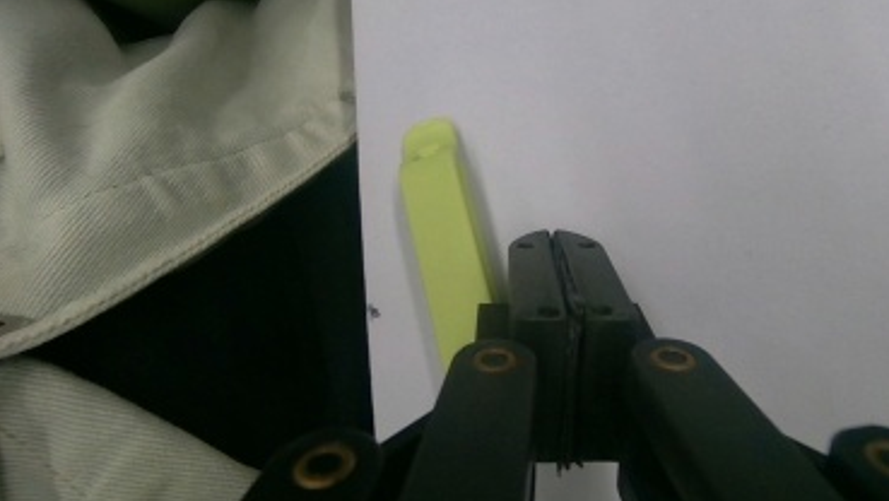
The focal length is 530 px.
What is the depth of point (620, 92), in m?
0.12
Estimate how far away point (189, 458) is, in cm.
12.7
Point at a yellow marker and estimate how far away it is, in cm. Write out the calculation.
Position in the image: (432, 177)
Edges: (415, 249), (478, 234)
Span in pixels = √((478 − 415)² + (249 − 234)²) = 65 px
Actual span ≈ 1.4 cm
Distance from the camera = focal length × actual span ÷ span in pixels = 530 × 1.4 ÷ 65 = 11.4 cm
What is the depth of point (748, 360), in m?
0.10
